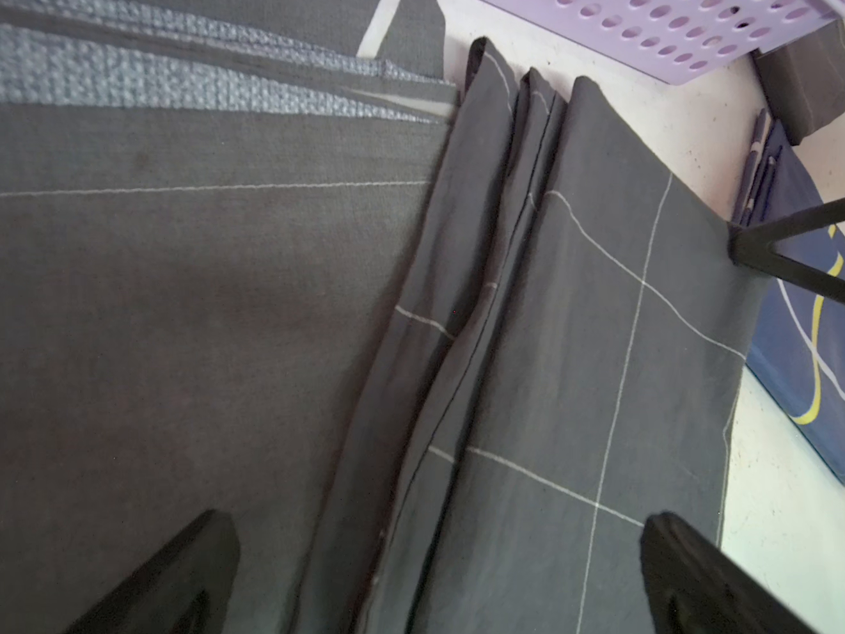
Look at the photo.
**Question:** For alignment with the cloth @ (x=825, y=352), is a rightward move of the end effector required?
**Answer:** yes

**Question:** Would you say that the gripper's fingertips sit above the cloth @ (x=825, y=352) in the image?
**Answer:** no

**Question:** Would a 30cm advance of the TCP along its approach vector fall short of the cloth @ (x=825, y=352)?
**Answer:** no

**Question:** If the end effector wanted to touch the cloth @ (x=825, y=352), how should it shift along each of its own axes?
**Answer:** 29.3cm to the right / 9.3cm down / 20.6cm forward

